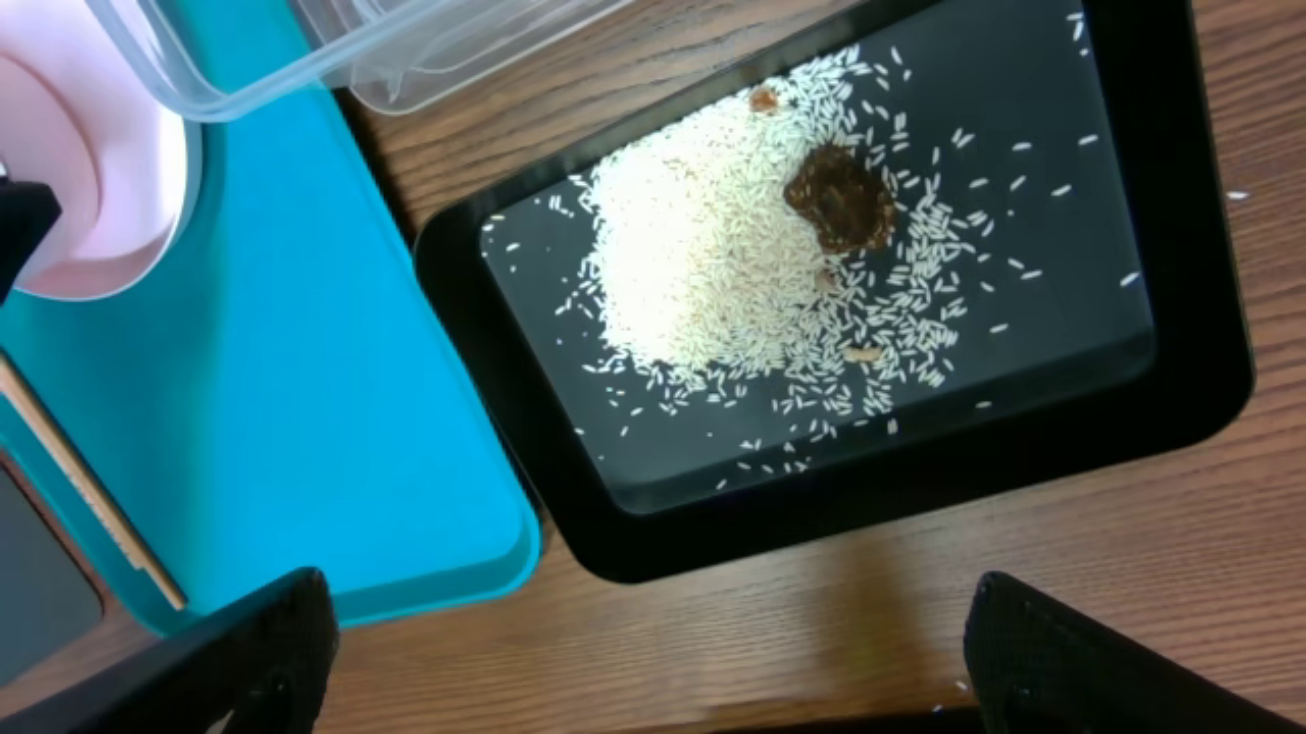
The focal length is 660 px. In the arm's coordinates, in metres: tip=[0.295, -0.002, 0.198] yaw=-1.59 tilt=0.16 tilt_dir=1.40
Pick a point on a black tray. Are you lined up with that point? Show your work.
Black tray: pixel (1117, 384)
Where the gripper would land: (726, 262)
Error right in the picture ≈ 0.162 m
Error up in the picture ≈ -0.043 m
Picture right, in the arm's axes = (cos(yaw), sin(yaw)) = (cos(-1.59), sin(-1.59)) = (-0.019, -1.000)
Picture up, in the arm's axes = (-sin(yaw), cos(yaw)) = (1.000, -0.019)
Move = error right × picture right + error up × picture up = 0.162 × (-0.019, -1.000) + (-0.043) × (1.000, -0.019) = (-0.046, -0.161) m
Goal = tip + move = (0.295, -0.002) + (-0.046, -0.161) = (0.249, -0.163) m
Distance to move = √((-0.046)² + (-0.161)²) = 0.167 m
Lined up (within 0.02 m)? 0.167 ≥ 0.02, so no
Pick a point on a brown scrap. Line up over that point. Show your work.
Brown scrap: pixel (837, 194)
Where the gripper would land: (726, 262)
Error right in the picture ≈ 0.039 m
Error up in the picture ≈ 0.033 m
Picture right, in the arm's axes = (cos(yaw), sin(yaw)) = (cos(-1.59), sin(-1.59)) = (-0.019, -1.000)
Picture up, in the arm's axes = (-sin(yaw), cos(yaw)) = (1.000, -0.019)
Move = error right × picture right + error up × picture up = 0.039 × (-0.019, -1.000) + 0.033 × (1.000, -0.019) = (0.032, -0.040) m
Goal = tip + move = (0.295, -0.002) + (0.032, -0.040) = (0.327, -0.042) m
Distance to move = √(0.032² + (-0.040)²) = 0.051 m
Lined up before the move (within 0.02 m)? 0.051 ≥ 0.02, so no
